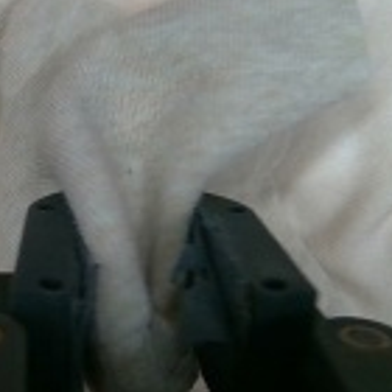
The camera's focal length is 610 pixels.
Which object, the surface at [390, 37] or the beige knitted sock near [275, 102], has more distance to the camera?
That would be the surface at [390, 37].
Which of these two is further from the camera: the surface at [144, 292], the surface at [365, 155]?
The surface at [365, 155] is farther.
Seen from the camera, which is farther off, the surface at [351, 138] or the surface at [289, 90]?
The surface at [351, 138] is the more distant one.
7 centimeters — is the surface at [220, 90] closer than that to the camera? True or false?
false
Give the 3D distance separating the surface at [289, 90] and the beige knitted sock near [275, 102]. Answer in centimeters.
roughly 0.3 centimeters
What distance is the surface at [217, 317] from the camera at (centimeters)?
It's roughly 8.7 centimeters from the lens.
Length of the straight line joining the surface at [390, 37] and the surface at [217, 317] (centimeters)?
7.8 centimeters or so.
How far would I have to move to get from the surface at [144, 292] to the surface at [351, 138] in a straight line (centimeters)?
The distance is about 6.4 centimeters.
